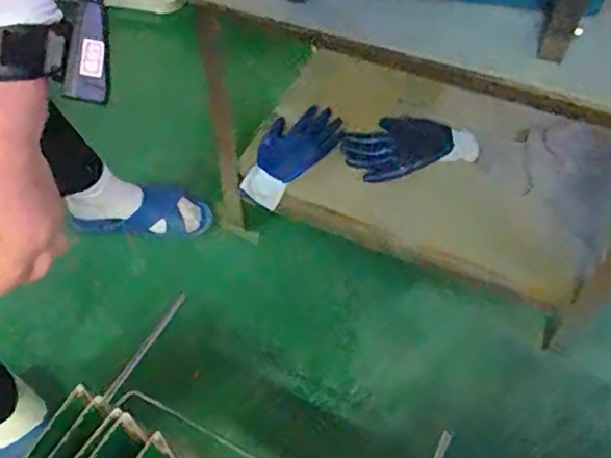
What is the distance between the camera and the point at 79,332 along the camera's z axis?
3.617ft

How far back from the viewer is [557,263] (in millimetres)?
1007

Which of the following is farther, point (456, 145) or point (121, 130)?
point (121, 130)

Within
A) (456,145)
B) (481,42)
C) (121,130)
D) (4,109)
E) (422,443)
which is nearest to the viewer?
(4,109)

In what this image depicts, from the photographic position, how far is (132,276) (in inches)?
44.99

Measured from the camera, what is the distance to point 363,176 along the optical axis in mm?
1082

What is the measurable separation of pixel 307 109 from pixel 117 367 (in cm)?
55.9

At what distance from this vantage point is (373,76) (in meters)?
1.15

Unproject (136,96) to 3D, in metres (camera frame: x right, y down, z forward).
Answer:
(-0.315, -0.248, 1.188)

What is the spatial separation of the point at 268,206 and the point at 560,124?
49.0 cm

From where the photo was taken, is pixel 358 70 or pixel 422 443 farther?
pixel 358 70

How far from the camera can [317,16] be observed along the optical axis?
0.75m

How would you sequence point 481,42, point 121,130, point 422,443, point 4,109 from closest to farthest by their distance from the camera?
point 4,109 → point 481,42 → point 422,443 → point 121,130

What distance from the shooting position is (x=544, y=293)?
1.00 m

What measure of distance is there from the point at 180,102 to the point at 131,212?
225 mm

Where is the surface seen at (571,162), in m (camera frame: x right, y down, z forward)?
(0.430, -0.107, 1.065)

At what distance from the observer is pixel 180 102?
1.19 meters

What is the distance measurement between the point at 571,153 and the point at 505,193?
123 mm

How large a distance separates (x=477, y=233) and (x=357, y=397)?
32.3 cm

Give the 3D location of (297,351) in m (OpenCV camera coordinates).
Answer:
(-0.014, 0.206, 1.084)

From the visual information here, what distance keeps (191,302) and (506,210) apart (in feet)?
1.80

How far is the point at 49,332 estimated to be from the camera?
1093 millimetres

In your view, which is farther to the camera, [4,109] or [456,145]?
[456,145]
